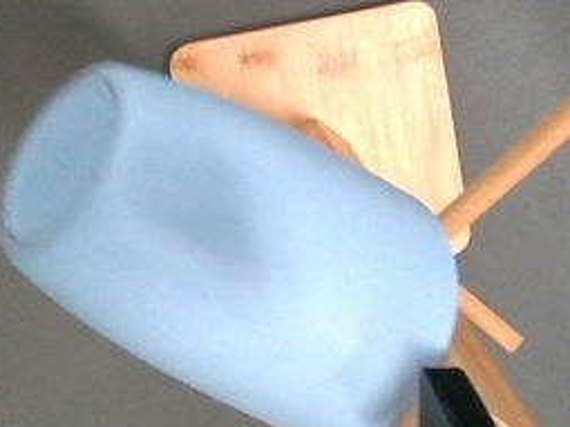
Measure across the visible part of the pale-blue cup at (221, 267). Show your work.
True size: about 6.7 cm
Edges: (166, 374), (292, 133)
Size in pixels = sqrt((292 - 166)^2 + (374 - 133)^2) = 272 px
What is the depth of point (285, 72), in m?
0.514
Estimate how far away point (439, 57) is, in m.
0.512
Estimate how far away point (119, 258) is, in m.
0.186
